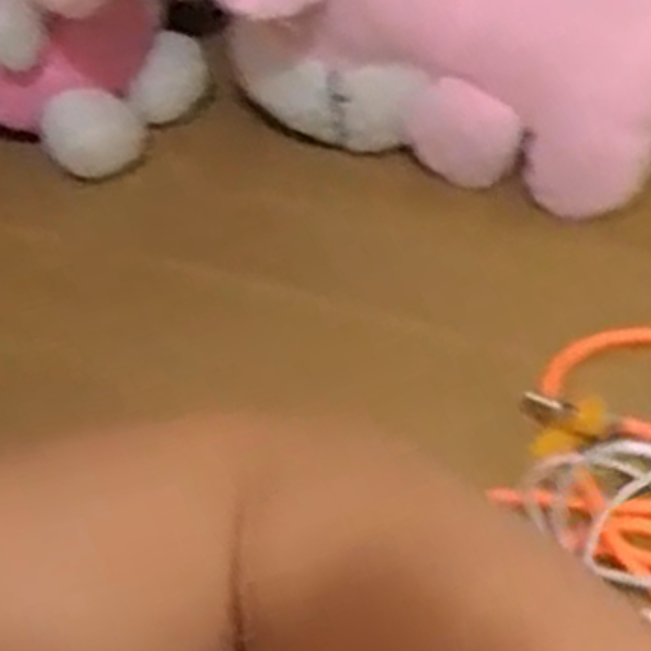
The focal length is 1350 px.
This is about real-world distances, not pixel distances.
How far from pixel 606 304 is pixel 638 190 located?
6.5cm

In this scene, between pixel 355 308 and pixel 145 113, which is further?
pixel 145 113

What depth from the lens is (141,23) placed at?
65.2 cm

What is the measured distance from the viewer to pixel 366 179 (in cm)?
65.4

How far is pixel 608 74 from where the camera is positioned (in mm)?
585

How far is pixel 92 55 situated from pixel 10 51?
38mm

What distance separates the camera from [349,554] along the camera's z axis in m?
0.315

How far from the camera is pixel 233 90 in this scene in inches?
27.01

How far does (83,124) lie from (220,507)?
0.361 metres

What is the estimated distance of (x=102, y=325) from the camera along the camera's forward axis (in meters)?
0.599

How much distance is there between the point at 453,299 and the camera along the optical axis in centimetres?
59.7

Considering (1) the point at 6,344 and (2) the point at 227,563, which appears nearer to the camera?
(2) the point at 227,563

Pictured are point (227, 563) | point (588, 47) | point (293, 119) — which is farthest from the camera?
point (293, 119)

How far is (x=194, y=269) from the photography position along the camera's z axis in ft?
2.027

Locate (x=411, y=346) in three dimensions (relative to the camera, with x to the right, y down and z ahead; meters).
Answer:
(0.038, 0.009, 0.591)

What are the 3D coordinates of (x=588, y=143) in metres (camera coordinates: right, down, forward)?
(0.119, -0.082, 0.599)

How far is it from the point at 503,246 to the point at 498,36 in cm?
9.6

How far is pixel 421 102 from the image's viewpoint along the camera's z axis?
61.8cm

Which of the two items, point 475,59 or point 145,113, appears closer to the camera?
point 475,59

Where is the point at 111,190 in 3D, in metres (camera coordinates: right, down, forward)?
(-0.103, -0.066, 0.657)

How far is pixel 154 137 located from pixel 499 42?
191mm

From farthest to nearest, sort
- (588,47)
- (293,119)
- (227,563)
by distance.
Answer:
(293,119) > (588,47) > (227,563)

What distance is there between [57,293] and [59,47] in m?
0.113
